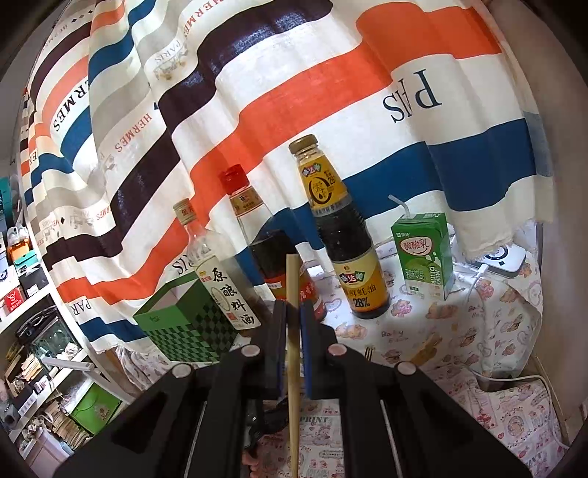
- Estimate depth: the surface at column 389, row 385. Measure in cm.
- Roughly 6.3 cm
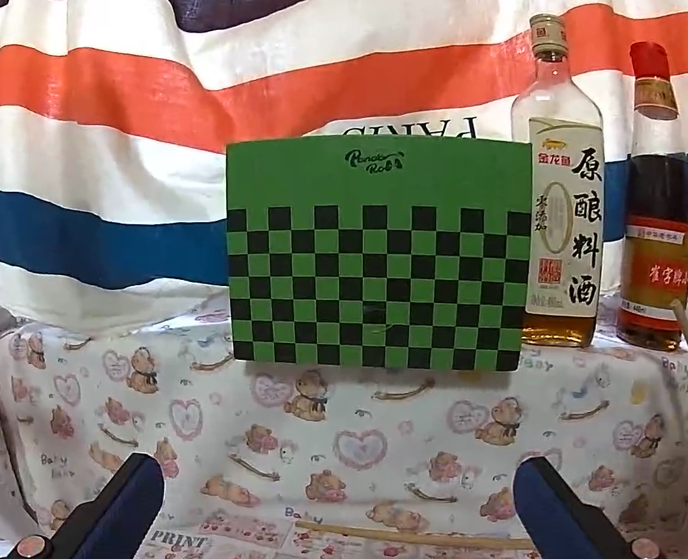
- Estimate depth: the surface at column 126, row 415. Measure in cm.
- Roughly 29.0 cm
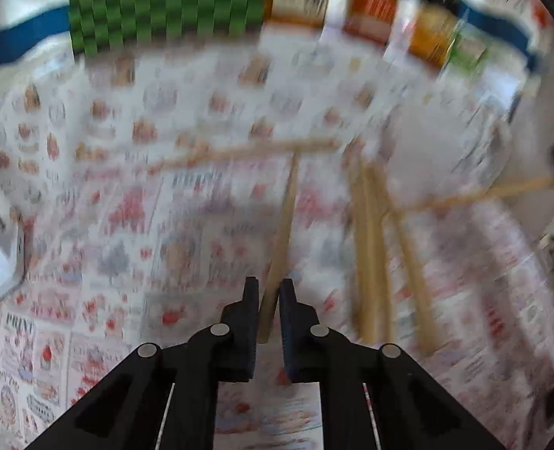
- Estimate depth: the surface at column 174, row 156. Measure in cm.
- Roughly 24.8 cm
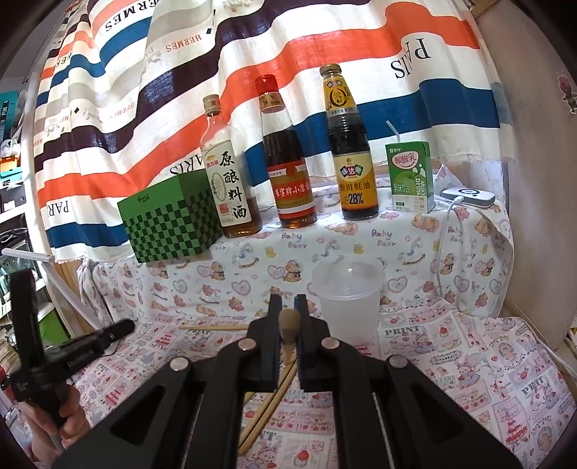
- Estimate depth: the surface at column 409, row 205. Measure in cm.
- Roughly 30.1 cm
